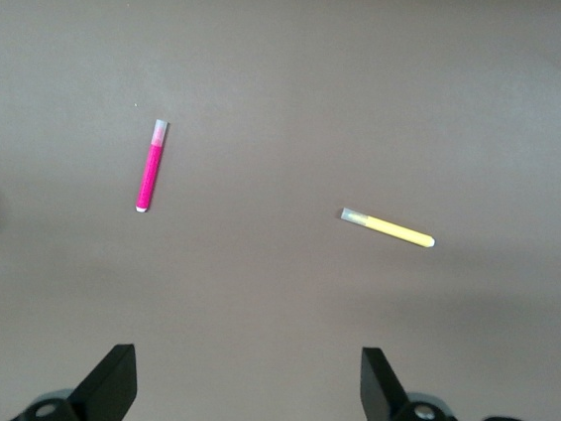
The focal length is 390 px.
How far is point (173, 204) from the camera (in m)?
0.557
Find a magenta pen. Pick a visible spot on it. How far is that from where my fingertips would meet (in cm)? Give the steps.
Where the fingertips would meet: at (252, 355), depth ~ 16.4 cm
Magenta pen: at (153, 159), depth ~ 54.1 cm
Forward = object depth - fingertip depth = 54.1 - 16.4 = 37.7 cm
Right of the fingertips ~ -16.6 cm
Down from the fingertips ~ -14.0 cm
Distance = sqrt(forward**2 + right**2 + down**2) = sqrt(37.7**2 + (-16.6)**2 + (-14.0)**2) = 43.5 cm
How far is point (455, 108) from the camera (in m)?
0.510
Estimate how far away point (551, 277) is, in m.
0.534
